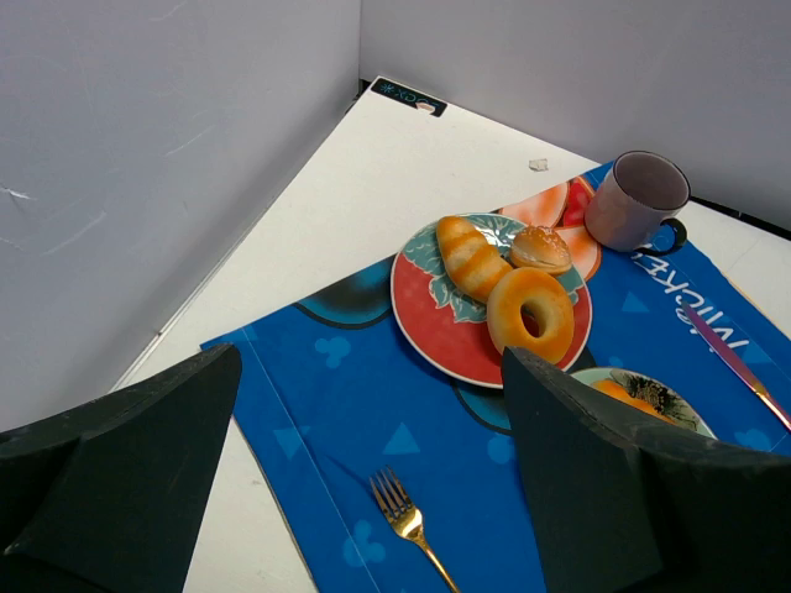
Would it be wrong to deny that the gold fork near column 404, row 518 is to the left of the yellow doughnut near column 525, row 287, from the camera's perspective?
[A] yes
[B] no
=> A
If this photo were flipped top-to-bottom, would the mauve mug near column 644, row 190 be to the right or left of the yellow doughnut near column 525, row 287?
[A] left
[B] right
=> B
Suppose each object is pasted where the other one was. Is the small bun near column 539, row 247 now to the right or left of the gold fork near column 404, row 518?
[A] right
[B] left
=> B
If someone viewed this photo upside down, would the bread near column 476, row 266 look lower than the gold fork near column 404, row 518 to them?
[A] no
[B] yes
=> B
